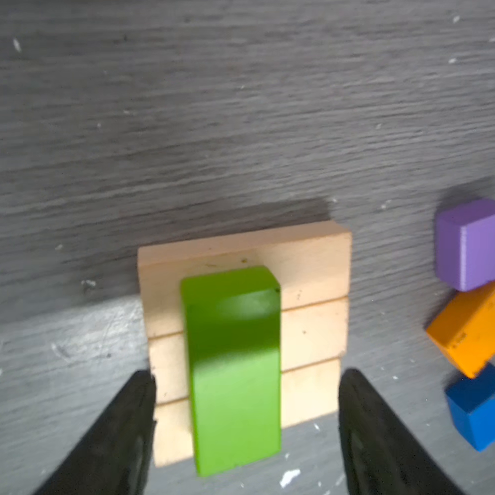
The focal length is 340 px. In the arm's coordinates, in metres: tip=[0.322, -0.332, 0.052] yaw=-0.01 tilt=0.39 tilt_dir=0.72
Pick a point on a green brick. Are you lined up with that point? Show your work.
Green brick: pixel (233, 301)
Spot straight below the gripper: (230, 372)
Error right in the image ≈ 0.001 m
Error up in the image ≈ 0.022 m
Image right, in the arm's axes = (cos(yaw), sin(yaw)) = (cos(-0.01), sin(-0.01)) = (1.000, -0.010)
Image up, in the arm's axes = (-sin(yaw), cos(yaw)) = (0.010, 1.000)
Move = error right × image right + error up × image up = 0.001 × (1.000, -0.010) + 0.022 × (0.010, 1.000) = (0.001, 0.022) m
Target = tip + move = (0.322, -0.332) + (0.001, 0.022) = (0.323, -0.310) m
Distance to move = √(0.001² + 0.022²) = 0.022 m
Lined up (within 0.02 m)? 0.022 ≥ 0.02, so no
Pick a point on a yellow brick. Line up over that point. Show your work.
Yellow brick: pixel (477, 321)
Spot straight below the gripper: (230, 372)
Error right in the image ≈ 0.118 m
Error up in the image ≈ -0.013 m (as if seen from straight overhead; perspective puts the point's pixel above the landing spot)
Image right, in the arm's axes = (cos(yaw), sin(yaw)) = (cos(-0.01), sin(-0.01)) = (1.000, -0.010)
Image up, in the arm's axes = (-sin(yaw), cos(yaw)) = (0.010, 1.000)
Move = error right × image right + error up × image up = 0.118 × (1.000, -0.010) + (-0.013) × (0.010, 1.000) = (0.118, -0.014) m
Target = tip + move = (0.322, -0.332) + (0.118, -0.014) = (0.440, -0.346) m
Distance to move = √(0.118² + (-0.014)²) = 0.119 m
Lined up already (within 0.02 m)? 0.119 ≥ 0.02, so no
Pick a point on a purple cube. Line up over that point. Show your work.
Purple cube: pixel (473, 228)
Spot straight below the gripper: (230, 372)
Error right in the image ≈ 0.105 m
Error up in the image ≈ 0.030 m
Image right, in the arm's axes = (cos(yaw), sin(yaw)) = (cos(-0.01), sin(-0.01)) = (1.000, -0.010)
Image up, in the arm's axes = (-sin(yaw), cos(yaw)) = (0.010, 1.000)
Move = error right × image right + error up × image up = 0.105 × (1.000, -0.010) + 0.030 × (0.010, 1.000) = (0.105, 0.029) m
Target = tip + move = (0.322, -0.332) + (0.105, 0.029) = (0.427, -0.303) m
Distance to move = √(0.105² + 0.029²) = 0.109 m
Lined up already (within 0.02 m)? 0.109 ≥ 0.02, so no
